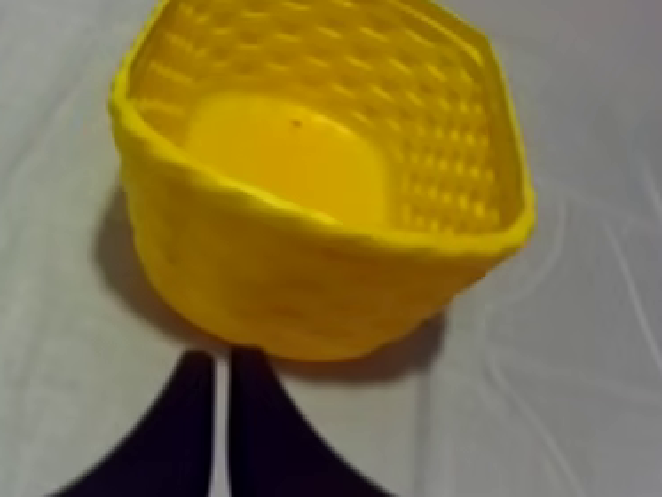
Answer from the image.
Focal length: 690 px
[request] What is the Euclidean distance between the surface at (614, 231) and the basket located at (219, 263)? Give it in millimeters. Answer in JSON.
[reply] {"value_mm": 350}
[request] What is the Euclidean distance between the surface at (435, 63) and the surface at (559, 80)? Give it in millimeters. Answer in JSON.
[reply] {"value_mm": 289}
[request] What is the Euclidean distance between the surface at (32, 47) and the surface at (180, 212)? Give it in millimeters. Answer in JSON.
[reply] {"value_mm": 234}
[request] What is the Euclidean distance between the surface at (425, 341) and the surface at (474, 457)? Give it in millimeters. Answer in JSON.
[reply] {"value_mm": 67}
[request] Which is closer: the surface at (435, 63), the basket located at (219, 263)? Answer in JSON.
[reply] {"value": "basket located at (219, 263)"}
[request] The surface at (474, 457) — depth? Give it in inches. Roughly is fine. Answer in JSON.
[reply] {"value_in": 13}
